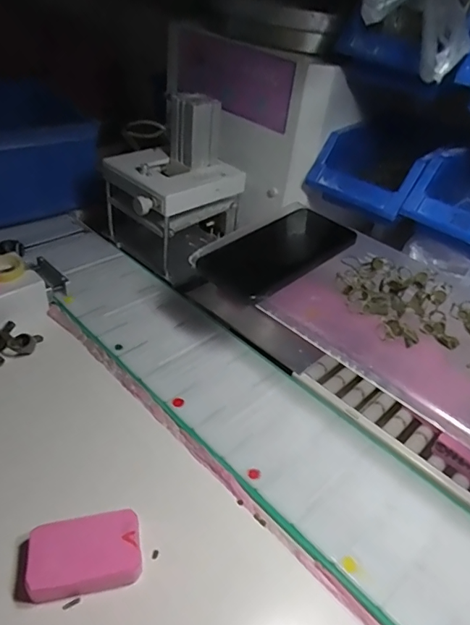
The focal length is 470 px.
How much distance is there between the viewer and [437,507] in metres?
0.373

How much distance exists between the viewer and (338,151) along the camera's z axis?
559 mm

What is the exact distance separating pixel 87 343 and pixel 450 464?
14.38 inches

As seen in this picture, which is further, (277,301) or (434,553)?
(277,301)

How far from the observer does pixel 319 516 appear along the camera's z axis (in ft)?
1.170

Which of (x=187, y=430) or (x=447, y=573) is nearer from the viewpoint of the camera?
(x=447, y=573)

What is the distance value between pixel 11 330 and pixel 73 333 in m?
0.060

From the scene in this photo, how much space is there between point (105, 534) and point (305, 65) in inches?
19.21

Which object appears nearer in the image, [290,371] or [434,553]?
[434,553]

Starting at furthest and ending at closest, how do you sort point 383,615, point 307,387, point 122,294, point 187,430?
point 122,294
point 307,387
point 187,430
point 383,615

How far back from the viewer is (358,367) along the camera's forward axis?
1.206 feet

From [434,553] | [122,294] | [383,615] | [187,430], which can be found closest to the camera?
[383,615]

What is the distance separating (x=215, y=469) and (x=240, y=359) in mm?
126

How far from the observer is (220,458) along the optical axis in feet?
1.289

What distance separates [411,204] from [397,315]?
150 millimetres

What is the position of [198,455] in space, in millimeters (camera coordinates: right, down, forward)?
(-31, 121, 397)

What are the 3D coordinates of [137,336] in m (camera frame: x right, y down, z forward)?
(-0.103, 0.025, 0.493)

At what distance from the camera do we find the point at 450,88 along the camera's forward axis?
0.624m

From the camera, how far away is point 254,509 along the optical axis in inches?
14.33

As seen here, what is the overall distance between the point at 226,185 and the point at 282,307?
229 millimetres

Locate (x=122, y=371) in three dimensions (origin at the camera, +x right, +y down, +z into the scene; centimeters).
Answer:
(-11.1, 5.8, 46.2)

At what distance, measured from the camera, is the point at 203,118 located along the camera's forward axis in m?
0.560

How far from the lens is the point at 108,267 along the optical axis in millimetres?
591
